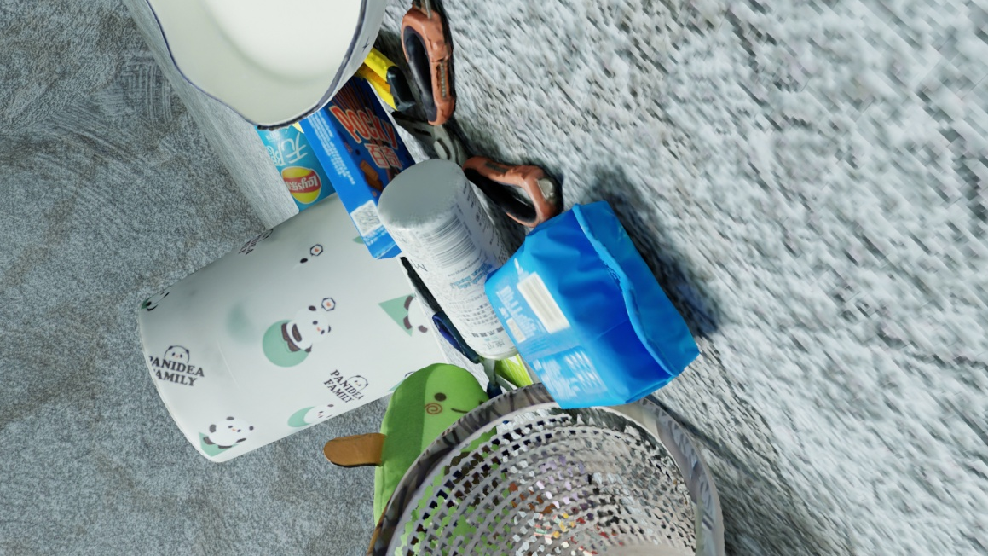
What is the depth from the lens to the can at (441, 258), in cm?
51.2
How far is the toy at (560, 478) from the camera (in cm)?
70.5
